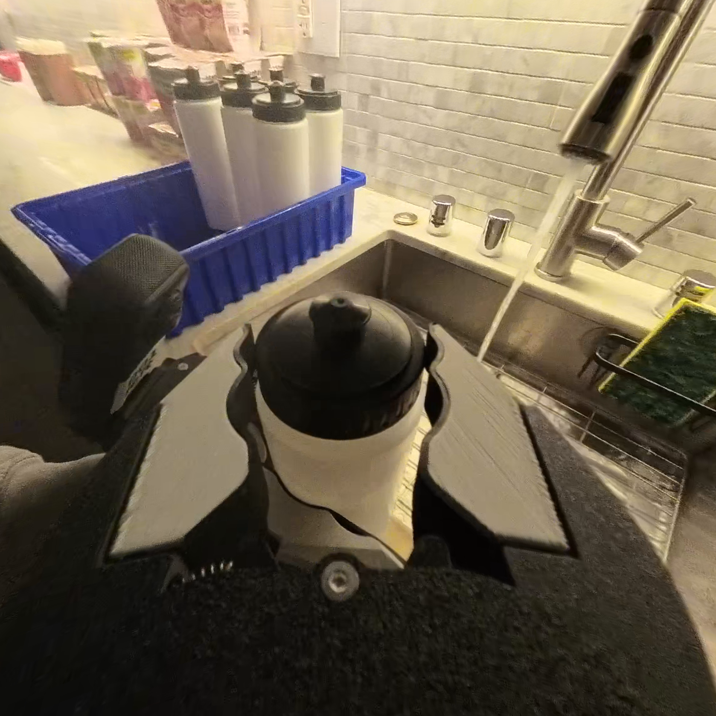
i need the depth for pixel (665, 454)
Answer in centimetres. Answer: 52.7cm.
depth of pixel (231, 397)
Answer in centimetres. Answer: 9.2cm.
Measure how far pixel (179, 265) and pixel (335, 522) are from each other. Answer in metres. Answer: 0.128m.
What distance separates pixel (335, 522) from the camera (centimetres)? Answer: 15.5cm.
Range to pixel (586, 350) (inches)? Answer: 21.5in.
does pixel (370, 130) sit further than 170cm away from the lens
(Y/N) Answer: N.
